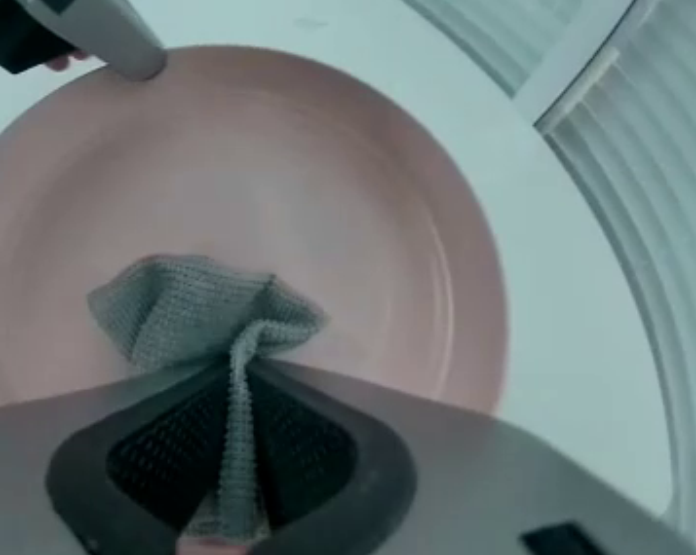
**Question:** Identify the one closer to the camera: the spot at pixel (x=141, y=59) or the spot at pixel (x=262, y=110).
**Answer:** The spot at pixel (x=141, y=59).

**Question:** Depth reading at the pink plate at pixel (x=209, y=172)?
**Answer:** 13.5 centimeters.

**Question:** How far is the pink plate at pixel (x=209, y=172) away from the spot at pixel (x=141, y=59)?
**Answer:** 7.2 centimeters.

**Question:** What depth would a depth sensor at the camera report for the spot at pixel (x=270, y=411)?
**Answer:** 9.6 centimeters.

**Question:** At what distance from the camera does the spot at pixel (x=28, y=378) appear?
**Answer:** 8.2 centimeters.

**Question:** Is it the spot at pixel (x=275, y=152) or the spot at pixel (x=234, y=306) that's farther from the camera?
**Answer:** The spot at pixel (x=275, y=152).

